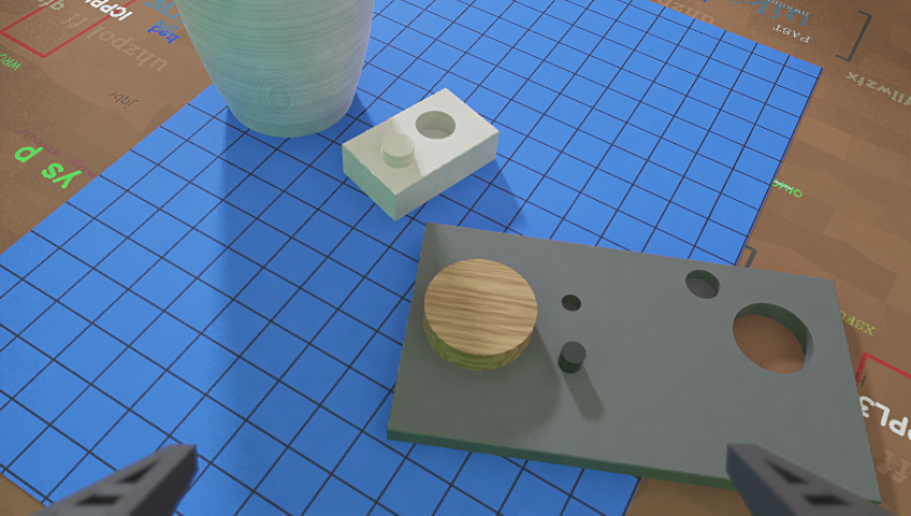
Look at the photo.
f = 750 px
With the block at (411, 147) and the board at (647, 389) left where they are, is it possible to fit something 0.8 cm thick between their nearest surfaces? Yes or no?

Yes.

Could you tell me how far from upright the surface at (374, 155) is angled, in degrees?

90

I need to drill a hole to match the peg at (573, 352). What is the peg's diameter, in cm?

1.0

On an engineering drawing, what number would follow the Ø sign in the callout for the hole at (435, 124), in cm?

2.1

